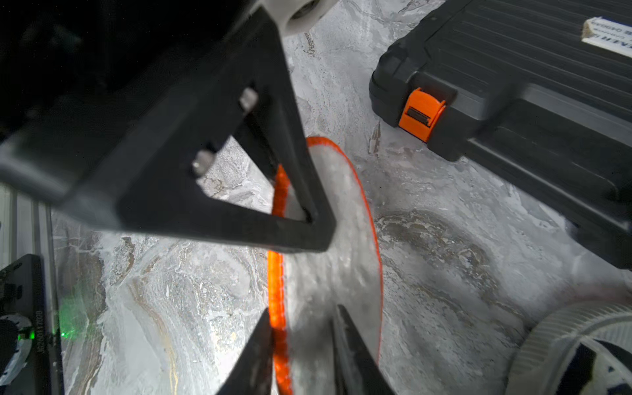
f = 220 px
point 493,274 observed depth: 0.204 m.
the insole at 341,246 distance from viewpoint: 0.113 m.
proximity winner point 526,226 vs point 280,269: Point 280,269.
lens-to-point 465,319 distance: 0.192 m.
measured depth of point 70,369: 0.218 m.
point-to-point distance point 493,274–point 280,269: 0.221 m.
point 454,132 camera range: 0.220 m.
